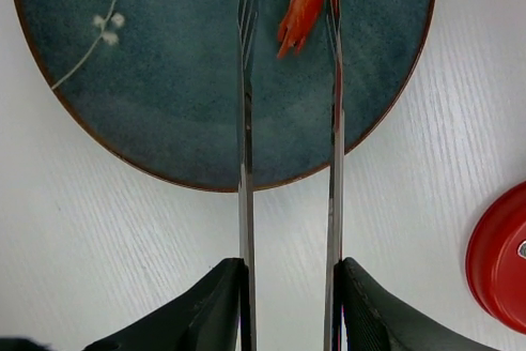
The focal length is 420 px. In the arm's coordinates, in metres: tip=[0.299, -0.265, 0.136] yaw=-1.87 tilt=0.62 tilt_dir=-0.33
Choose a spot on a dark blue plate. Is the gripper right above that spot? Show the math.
Dark blue plate: pixel (173, 86)
Spot straight below the gripper: (287, 197)
Error right in the picture ≈ -0.064 m
Error up in the picture ≈ 0.068 m
Picture right, in the arm's axes = (cos(yaw), sin(yaw)) = (cos(-1.87), sin(-1.87)) = (-0.295, -0.956)
Picture up, in the arm's axes = (-sin(yaw), cos(yaw)) = (0.956, -0.295)
Move = error right * picture right + error up * picture up = -0.064 * (-0.295, -0.956) + 0.068 * (0.956, -0.295) = (0.084, 0.041) m
Goal = tip + move = (0.299, -0.265) + (0.084, 0.041) = (0.383, -0.224) m
Length of the move = sqrt(0.084^2 + 0.041^2) = 0.093 m
Lined up (within 0.02 m)? 0.093 >= 0.02, so no
